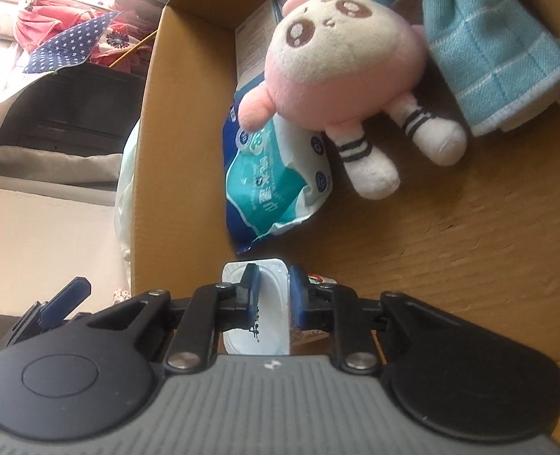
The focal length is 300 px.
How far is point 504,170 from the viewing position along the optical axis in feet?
0.419

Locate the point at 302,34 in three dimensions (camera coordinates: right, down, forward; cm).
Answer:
(1.2, -10.1, 13.5)

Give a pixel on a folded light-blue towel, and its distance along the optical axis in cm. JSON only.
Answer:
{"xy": [482, 47], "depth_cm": 10.4}

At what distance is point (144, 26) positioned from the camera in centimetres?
125.2

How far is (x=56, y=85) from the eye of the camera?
654mm

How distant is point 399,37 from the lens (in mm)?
123

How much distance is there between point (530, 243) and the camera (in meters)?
0.116

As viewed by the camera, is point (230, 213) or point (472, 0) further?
point (230, 213)

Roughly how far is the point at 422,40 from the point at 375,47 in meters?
0.034

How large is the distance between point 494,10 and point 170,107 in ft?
0.793

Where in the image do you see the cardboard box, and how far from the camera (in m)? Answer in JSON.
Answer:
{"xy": [469, 237], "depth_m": 0.143}

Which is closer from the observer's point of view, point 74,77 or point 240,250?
point 240,250

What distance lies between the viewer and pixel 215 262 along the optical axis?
0.220m

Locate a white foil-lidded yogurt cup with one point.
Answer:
(264, 314)

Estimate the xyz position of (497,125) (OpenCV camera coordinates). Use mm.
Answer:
(108, -48, 114)

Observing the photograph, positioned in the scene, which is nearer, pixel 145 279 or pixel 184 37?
pixel 145 279

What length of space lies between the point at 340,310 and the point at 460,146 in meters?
0.114

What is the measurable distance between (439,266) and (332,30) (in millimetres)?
141

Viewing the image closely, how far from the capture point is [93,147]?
0.729m

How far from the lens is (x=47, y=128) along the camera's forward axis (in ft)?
2.037

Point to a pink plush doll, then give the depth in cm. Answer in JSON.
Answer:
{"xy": [332, 64], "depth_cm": 13.3}
